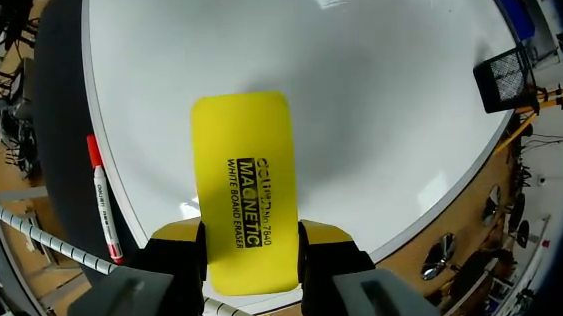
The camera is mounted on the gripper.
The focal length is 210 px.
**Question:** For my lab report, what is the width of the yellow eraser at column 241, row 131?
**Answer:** Roughly 4.6 cm

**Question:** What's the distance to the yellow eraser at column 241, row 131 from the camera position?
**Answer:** Roughly 9.9 cm

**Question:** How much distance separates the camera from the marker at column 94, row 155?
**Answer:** Roughly 18.7 cm

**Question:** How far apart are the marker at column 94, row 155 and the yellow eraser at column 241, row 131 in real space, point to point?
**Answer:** Roughly 19.5 cm

